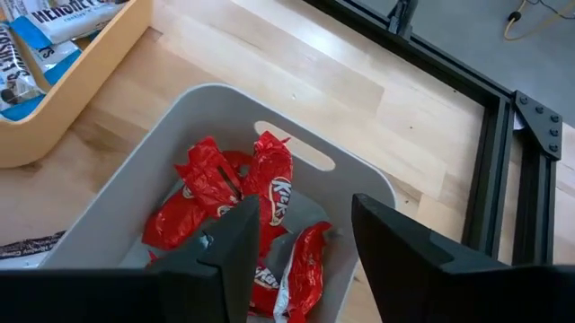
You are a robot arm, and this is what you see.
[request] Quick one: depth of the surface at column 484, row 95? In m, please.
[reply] Approximately 0.321 metres.
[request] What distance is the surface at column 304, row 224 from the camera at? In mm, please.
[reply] Approximately 227 millimetres.
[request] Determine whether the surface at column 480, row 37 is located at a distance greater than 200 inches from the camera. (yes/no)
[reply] No.
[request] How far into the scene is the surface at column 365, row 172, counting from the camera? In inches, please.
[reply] Approximately 6.9 inches.
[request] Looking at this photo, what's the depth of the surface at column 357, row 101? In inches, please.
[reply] Approximately 11.4 inches.
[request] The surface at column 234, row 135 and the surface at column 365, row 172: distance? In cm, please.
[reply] Approximately 8.6 centimetres.
